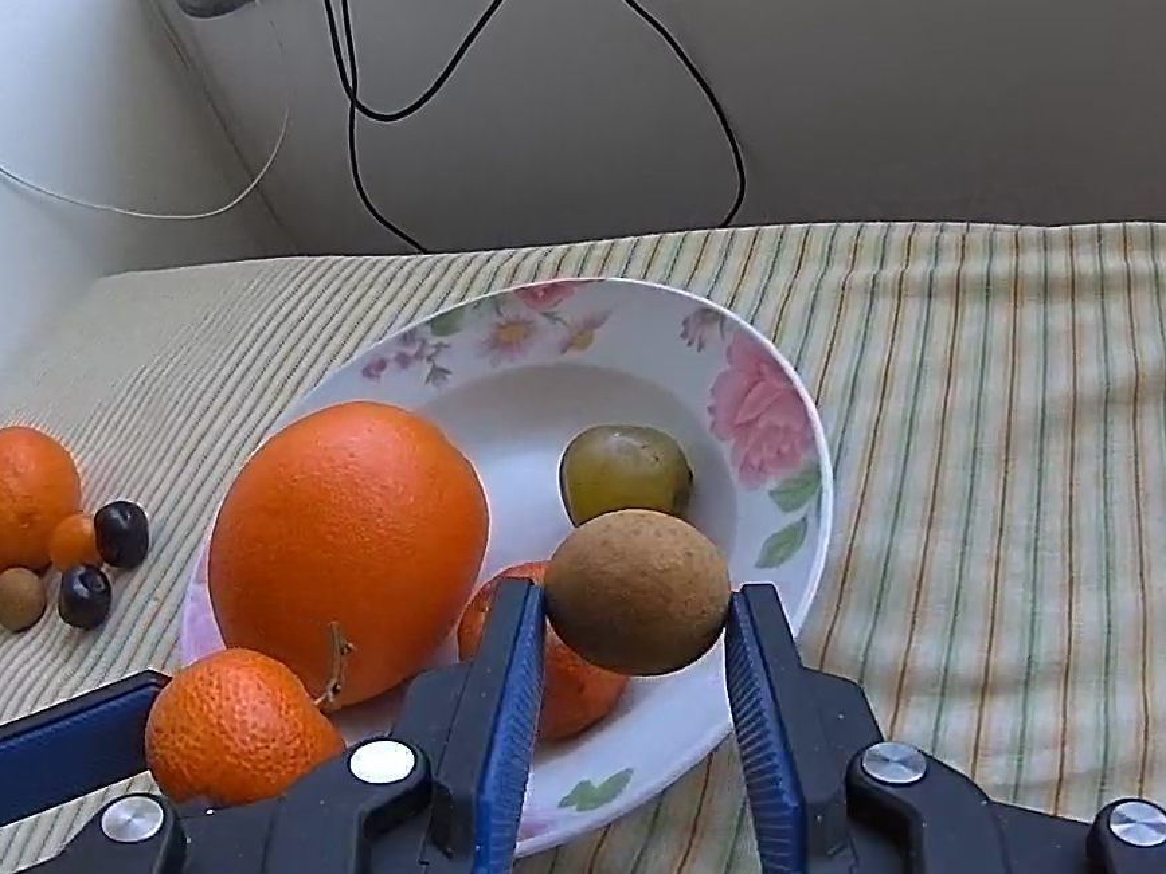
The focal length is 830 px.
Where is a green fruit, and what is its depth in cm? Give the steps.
Position in the image: (626, 471)
Edge pixels: (559, 478), (690, 467)
Span in the image = √((690 - 559)² + (478 - 467)²) = 131 px
Real span ≈ 3.3 cm
Depth = focal length × real span / span in the image = 830 × 3.3 / 131 = 20.9 cm
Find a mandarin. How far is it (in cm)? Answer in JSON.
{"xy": [235, 732], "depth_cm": 11.2}
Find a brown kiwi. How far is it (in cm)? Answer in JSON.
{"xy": [638, 587], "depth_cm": 11.2}
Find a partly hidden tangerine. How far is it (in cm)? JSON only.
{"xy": [574, 692], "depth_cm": 16.2}
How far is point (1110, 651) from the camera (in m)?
0.155
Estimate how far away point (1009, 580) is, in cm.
17.8
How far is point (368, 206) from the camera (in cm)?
62.0
